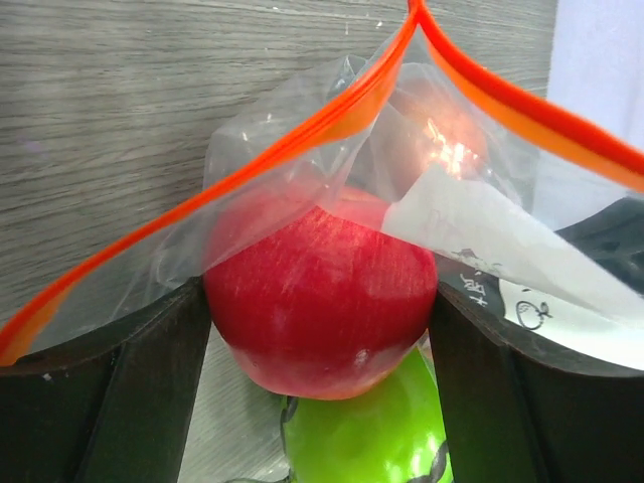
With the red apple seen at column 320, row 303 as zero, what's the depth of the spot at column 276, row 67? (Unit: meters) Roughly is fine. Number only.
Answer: 0.05
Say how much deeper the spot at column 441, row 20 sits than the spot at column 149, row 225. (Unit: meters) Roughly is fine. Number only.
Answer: 0.11
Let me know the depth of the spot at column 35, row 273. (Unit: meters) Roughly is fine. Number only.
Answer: 0.11
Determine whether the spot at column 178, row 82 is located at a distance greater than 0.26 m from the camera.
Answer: No.
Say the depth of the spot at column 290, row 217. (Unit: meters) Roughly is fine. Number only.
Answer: 0.12
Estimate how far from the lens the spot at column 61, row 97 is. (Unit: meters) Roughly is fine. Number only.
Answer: 0.11
